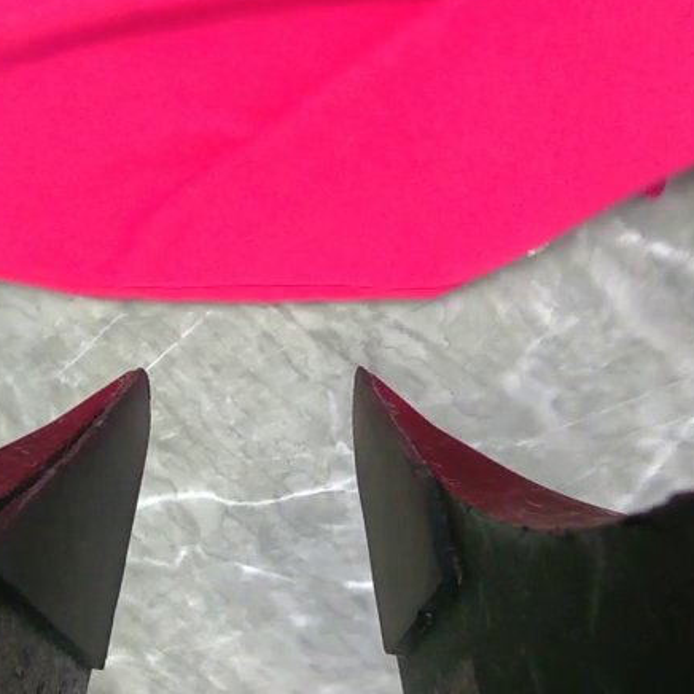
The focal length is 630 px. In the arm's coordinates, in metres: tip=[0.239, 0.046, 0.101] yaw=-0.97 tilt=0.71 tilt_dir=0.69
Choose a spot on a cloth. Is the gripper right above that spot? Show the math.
Cloth: at (153, 113)
Going straight down, the gripper lands at: (278, 316)
Error right in the image ≈ -0.044 m
Error up in the image ≈ 0.075 m
Image right, in the arm's axes = (cos(yaw), sin(yaw)) = (cos(-0.97), sin(-0.97)) = (0.565, -0.825)
Image up, in the arm's axes = (-sin(yaw), cos(yaw)) = (0.825, 0.565)
Move = error right × image right + error up × image up = -0.044 × (0.565, -0.825) + 0.075 × (0.825, 0.565) = (0.037, 0.079) m
Target = tip + move = (0.239, 0.046) + (0.037, 0.079) = (0.276, 0.125) m
Length of the move = √(0.037² + 0.079²) = 0.087 m
Lined up (within 0.02 m)? 0.087 ≥ 0.02, so no
